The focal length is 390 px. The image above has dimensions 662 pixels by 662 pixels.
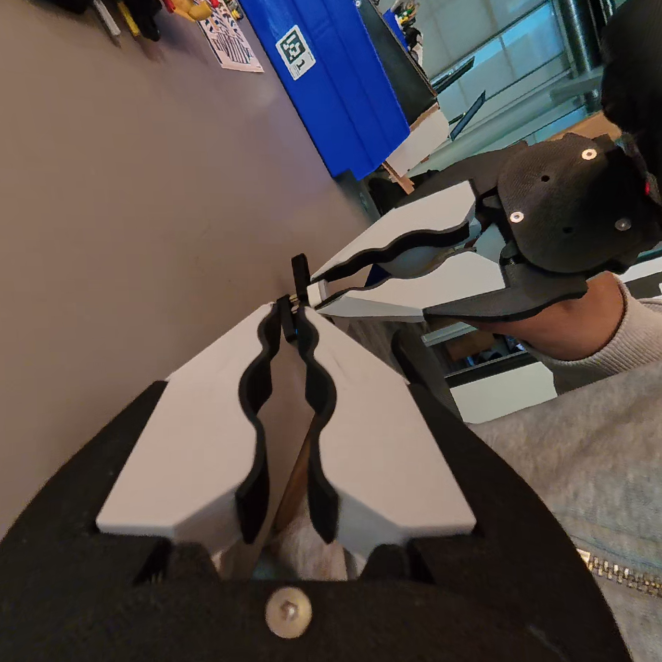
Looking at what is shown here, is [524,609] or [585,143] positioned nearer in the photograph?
[524,609]

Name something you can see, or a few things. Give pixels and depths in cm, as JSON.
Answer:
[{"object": "printed sheet", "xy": [233, 46], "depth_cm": 35.9}, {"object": "beam", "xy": [299, 272], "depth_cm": 24.8}, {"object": "blue bin", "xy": [308, 36], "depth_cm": 42.9}, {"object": "table", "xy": [33, 186], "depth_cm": 12.9}]

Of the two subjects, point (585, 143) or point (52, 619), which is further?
point (585, 143)

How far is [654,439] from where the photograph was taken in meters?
0.200

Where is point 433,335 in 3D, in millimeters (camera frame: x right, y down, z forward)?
(1021, 68, 4126)

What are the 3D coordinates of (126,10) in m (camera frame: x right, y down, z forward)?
(-0.114, -0.175, 0.212)

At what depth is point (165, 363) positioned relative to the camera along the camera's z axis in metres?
0.151

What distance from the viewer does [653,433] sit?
203 mm

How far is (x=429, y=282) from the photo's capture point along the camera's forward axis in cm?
21.2

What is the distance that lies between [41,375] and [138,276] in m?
0.060

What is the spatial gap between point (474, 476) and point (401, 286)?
151 mm

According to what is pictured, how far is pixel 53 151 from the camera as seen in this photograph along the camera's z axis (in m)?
0.142

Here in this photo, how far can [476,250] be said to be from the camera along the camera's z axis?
21.0 cm

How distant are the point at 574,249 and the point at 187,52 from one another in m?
0.278

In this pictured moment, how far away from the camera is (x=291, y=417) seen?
216 millimetres

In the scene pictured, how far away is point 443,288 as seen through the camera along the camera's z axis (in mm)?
210

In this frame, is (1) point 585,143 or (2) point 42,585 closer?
(2) point 42,585

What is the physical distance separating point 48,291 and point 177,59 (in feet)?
0.709
